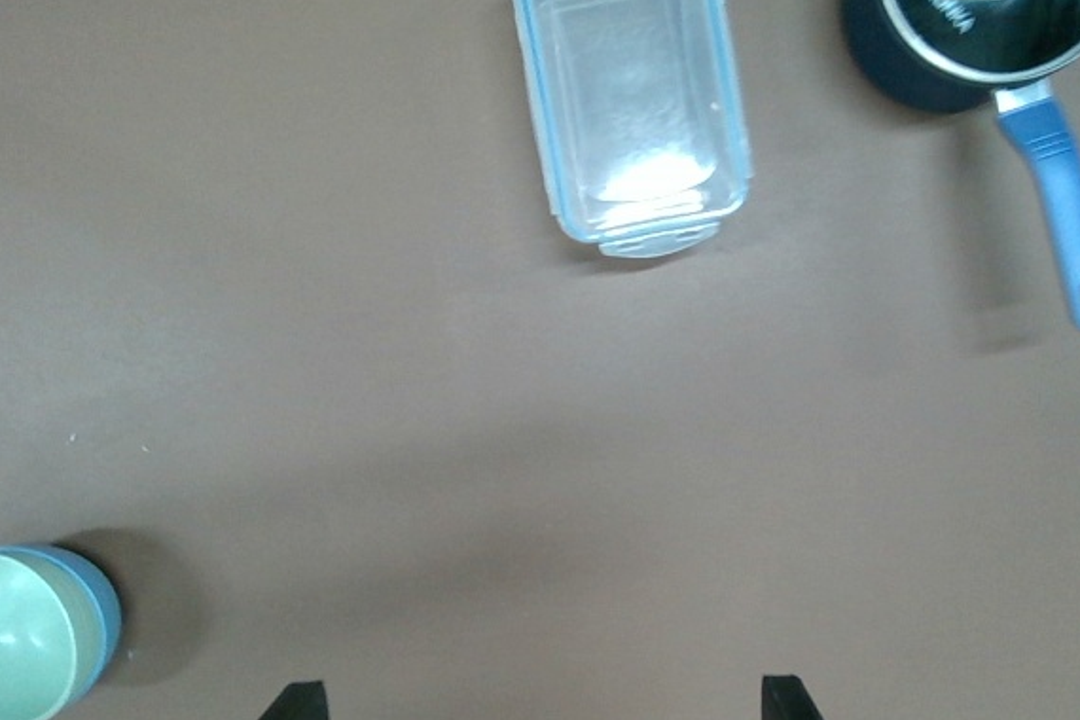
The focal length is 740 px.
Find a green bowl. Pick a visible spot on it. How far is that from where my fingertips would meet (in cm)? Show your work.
Where the fingertips would meet: at (547, 690), depth ≈ 16.4 cm
Green bowl: at (19, 637), depth ≈ 56.6 cm
Ahead = object depth - fingertip depth = 56.6 - 16.4 = 40.2 cm
Right of the fingertips ≈ -43.8 cm
Down from the fingertips ≈ 10.7 cm
Straight-line distance = √(ahead² + right² + down²) = √(40.2² + (-43.8)² + 10.7²) = 60.4 cm
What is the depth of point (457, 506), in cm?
59.3
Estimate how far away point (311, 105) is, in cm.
55.9
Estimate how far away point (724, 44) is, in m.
0.482
